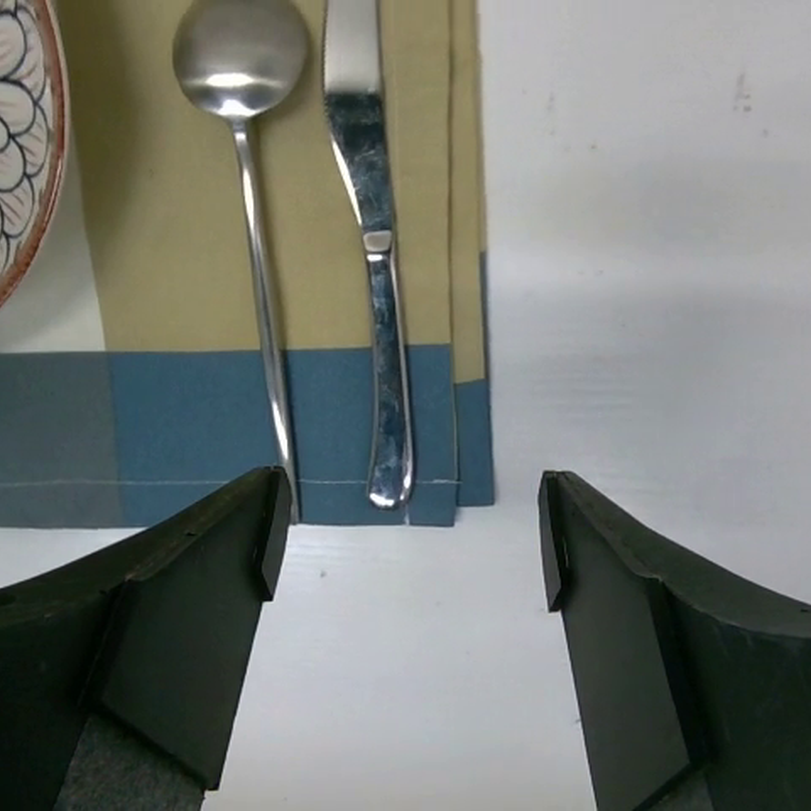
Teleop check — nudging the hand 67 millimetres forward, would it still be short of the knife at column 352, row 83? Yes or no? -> Yes.
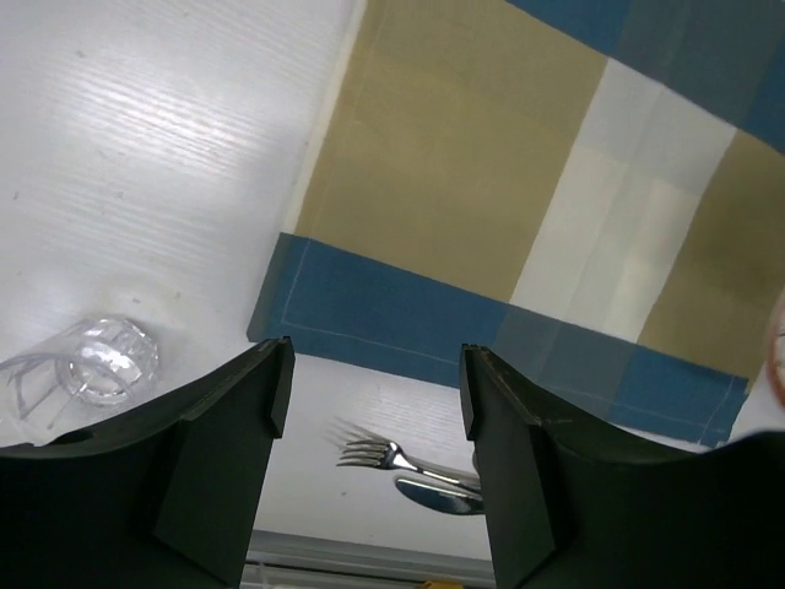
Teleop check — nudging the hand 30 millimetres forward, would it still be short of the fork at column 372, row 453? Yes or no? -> Yes.
